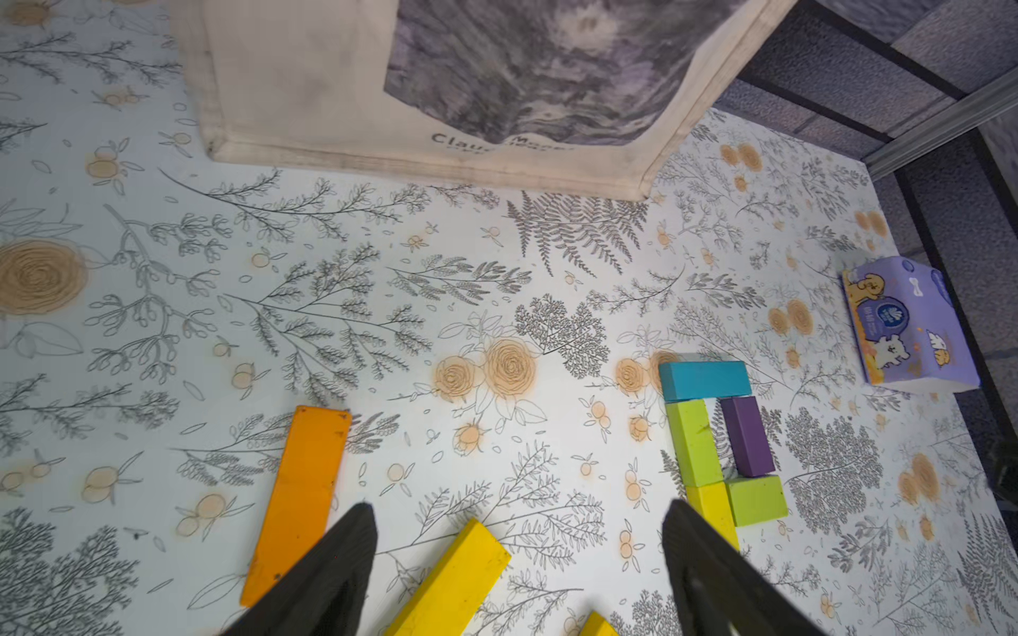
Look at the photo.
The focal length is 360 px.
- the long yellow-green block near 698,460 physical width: 33 mm
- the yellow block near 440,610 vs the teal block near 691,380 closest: the yellow block
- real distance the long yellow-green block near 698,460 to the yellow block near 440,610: 208 mm
